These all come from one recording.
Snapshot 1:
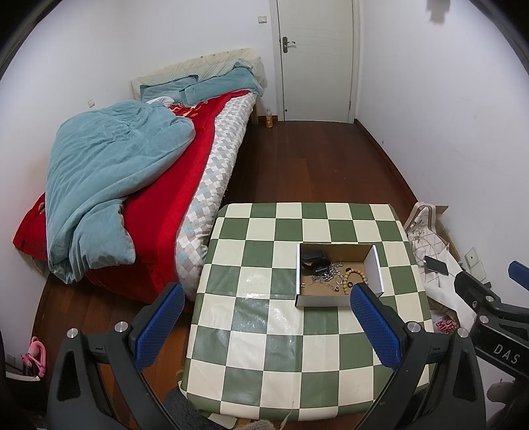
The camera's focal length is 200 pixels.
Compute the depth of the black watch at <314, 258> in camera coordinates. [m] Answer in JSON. {"estimate_m": 0.416}
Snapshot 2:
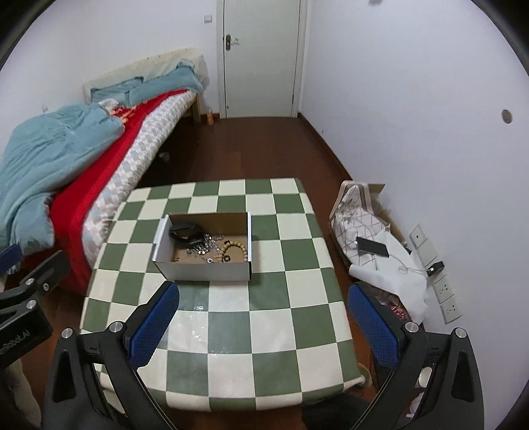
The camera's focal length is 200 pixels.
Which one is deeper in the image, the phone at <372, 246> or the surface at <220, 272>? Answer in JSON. {"estimate": "phone at <372, 246>"}
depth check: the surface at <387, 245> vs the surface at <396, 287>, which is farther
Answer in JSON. {"estimate": "surface at <387, 245>"}
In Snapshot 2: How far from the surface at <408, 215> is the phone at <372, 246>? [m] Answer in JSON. {"estimate_m": 0.251}
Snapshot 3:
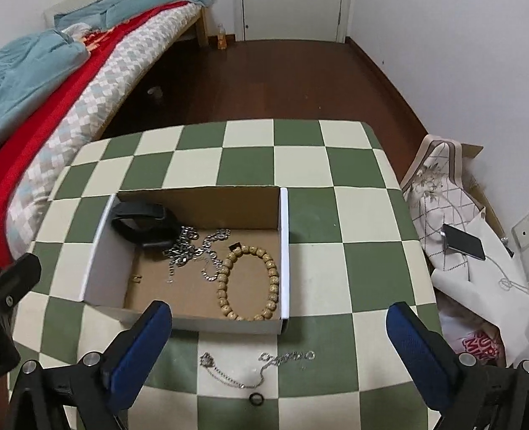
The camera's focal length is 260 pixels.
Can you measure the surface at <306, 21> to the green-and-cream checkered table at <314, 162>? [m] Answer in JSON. {"estimate_m": 2.017}
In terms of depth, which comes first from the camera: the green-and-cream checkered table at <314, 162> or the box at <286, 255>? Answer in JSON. {"estimate": "box"}
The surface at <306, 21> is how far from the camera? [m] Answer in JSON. {"estimate_m": 1.654}
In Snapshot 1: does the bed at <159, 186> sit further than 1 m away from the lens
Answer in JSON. {"estimate": false}
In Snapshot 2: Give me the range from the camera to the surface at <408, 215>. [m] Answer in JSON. {"estimate_m": 0.741}
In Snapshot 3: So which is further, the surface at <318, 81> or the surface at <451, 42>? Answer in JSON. {"estimate": "surface at <318, 81>"}
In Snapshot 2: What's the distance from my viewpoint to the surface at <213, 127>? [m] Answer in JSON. {"estimate_m": 1.920}
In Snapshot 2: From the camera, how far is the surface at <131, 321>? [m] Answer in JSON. {"estimate_m": 0.068}
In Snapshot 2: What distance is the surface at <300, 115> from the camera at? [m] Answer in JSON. {"estimate_m": 2.126}
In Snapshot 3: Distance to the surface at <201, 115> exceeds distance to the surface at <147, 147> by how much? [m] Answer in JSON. {"estimate_m": 0.783}
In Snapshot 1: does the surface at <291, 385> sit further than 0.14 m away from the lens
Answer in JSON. {"estimate": true}
